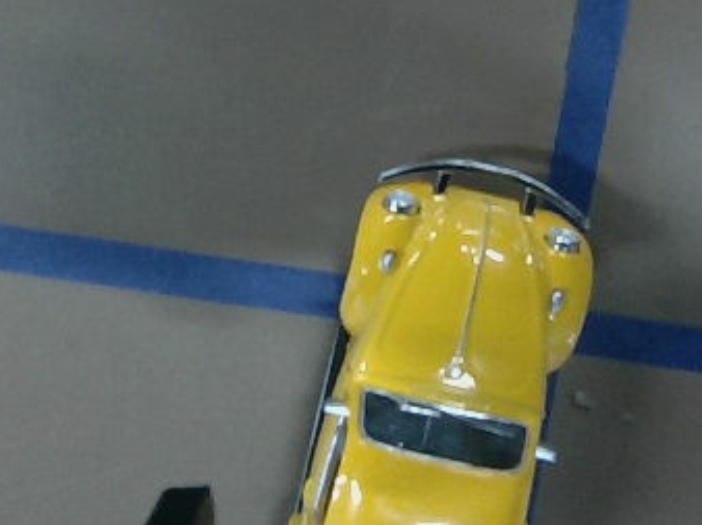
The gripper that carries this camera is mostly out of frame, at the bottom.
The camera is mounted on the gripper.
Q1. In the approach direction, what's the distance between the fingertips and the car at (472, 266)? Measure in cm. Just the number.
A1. 1.6

